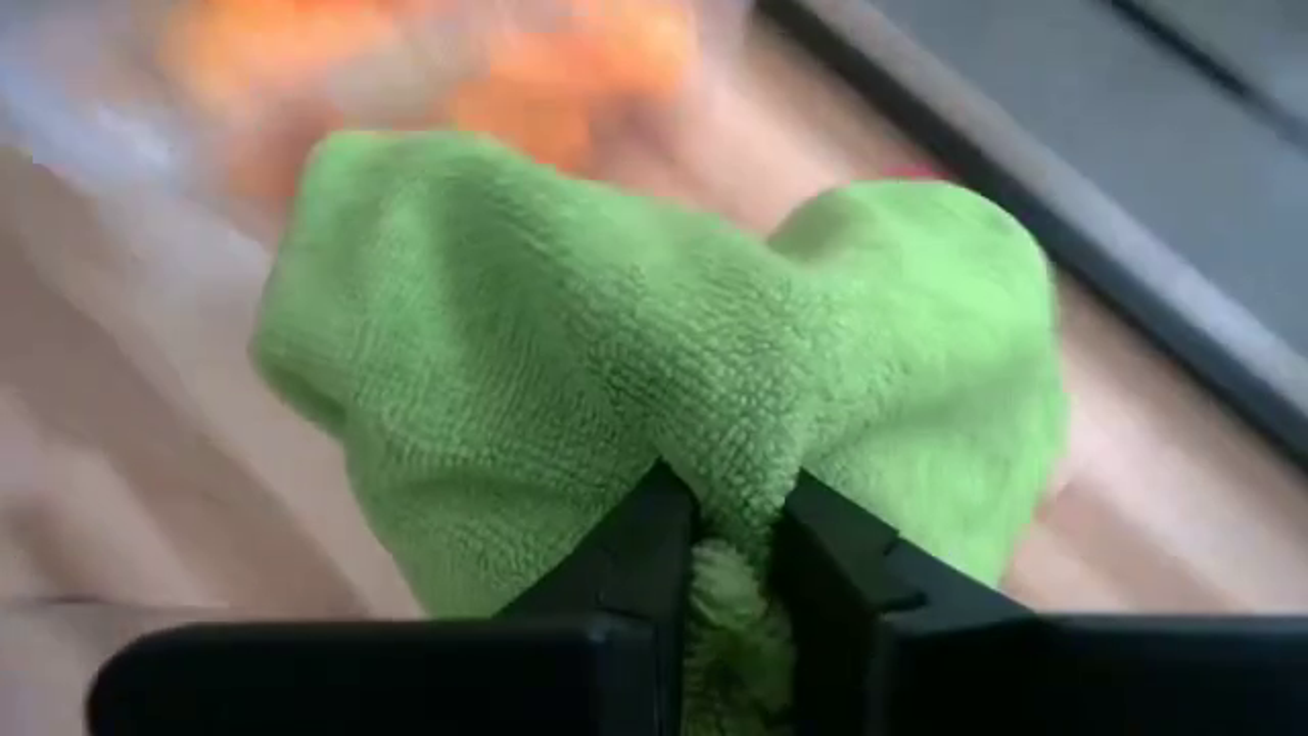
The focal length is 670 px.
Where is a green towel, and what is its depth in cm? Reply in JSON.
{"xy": [675, 389], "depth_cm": 9.1}
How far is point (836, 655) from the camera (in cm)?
6.9
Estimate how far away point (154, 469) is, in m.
0.276
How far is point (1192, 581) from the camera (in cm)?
27.7
